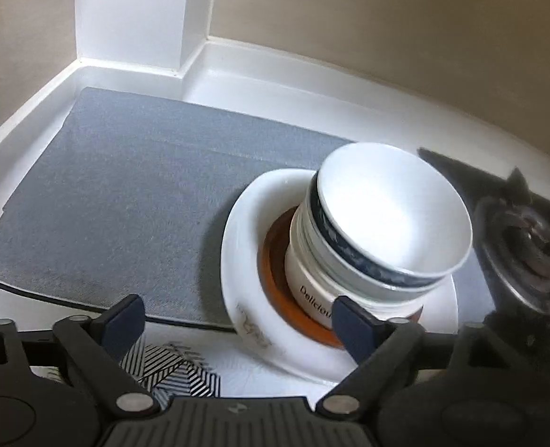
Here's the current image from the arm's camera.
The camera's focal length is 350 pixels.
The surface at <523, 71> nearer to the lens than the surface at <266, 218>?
no
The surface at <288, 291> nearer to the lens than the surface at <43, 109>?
yes
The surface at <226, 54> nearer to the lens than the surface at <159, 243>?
no
